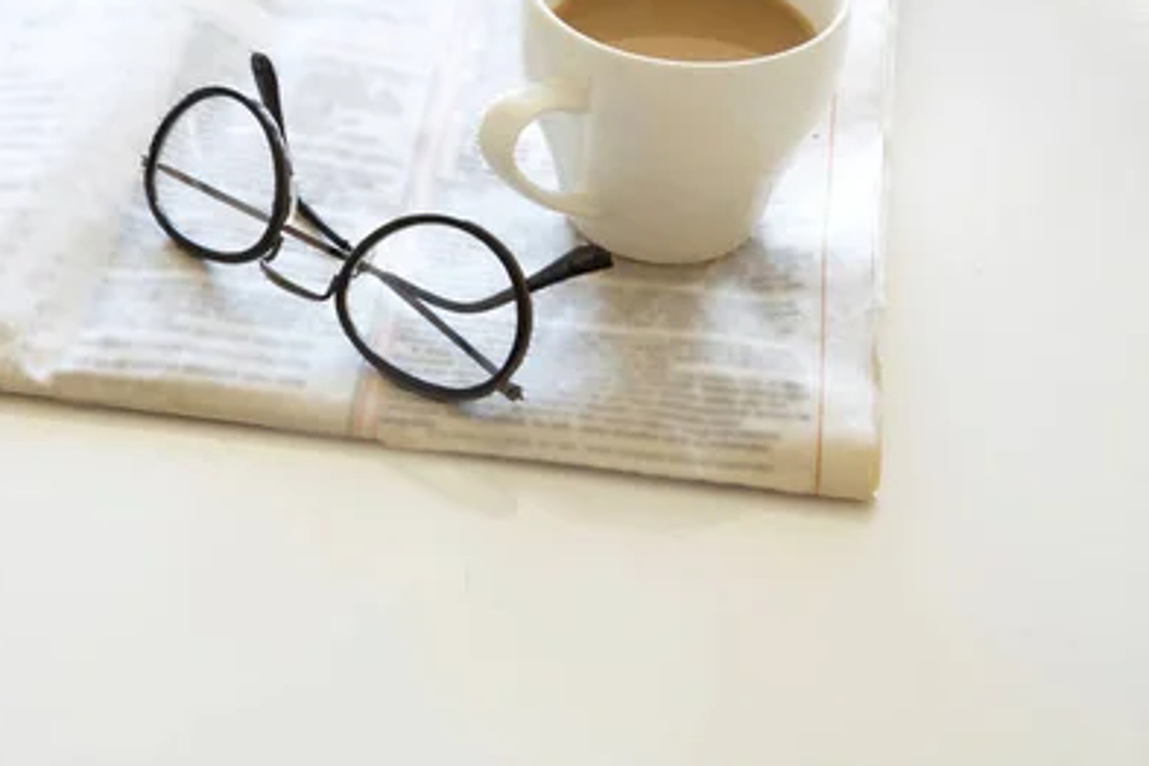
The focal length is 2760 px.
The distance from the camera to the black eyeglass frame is 72 cm.
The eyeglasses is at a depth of 75 cm.
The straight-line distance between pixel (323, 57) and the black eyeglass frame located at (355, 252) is 11 cm.
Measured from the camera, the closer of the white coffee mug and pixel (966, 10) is the white coffee mug.
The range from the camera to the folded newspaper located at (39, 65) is 81 cm.
